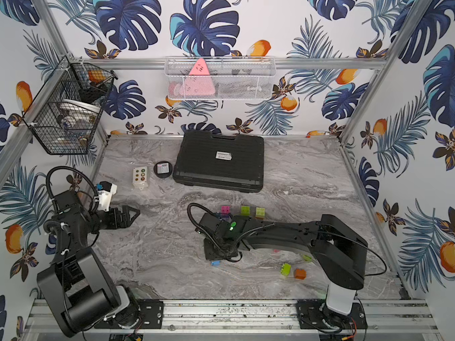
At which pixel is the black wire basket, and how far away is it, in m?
(65, 120), 0.847 m
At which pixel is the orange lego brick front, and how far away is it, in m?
(299, 273), 0.837 m
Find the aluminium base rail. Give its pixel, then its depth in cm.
(234, 317), 76.4 cm
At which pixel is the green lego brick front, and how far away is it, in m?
(285, 269), 0.826 m
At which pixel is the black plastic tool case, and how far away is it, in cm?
(201, 155), 106.9 cm
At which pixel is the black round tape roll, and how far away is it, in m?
(163, 169), 1.090 m
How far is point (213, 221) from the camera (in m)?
0.685
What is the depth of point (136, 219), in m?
0.809
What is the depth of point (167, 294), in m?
0.802
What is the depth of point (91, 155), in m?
1.168
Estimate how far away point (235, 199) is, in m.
1.025
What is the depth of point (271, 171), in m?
1.117
